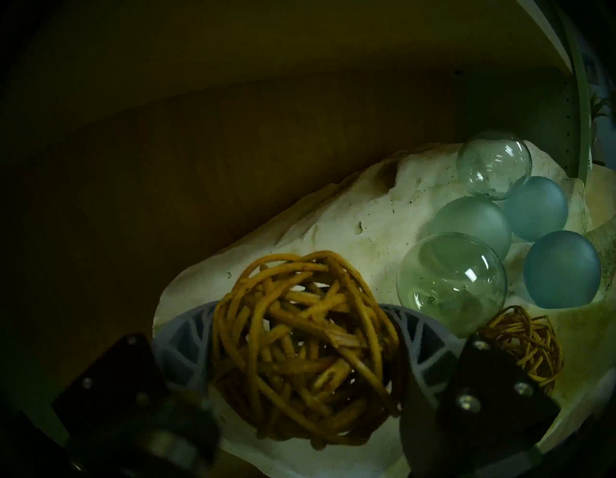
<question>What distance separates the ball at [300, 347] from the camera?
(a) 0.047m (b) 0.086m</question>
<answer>b</answer>
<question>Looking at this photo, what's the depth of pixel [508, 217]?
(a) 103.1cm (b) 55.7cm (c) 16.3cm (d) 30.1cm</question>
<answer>d</answer>
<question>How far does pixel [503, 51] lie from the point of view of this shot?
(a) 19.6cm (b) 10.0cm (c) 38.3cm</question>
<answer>a</answer>
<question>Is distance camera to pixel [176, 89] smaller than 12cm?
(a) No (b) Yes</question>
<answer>a</answer>
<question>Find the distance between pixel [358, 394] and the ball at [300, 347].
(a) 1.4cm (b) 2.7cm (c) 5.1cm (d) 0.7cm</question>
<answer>b</answer>
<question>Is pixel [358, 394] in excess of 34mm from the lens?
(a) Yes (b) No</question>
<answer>a</answer>
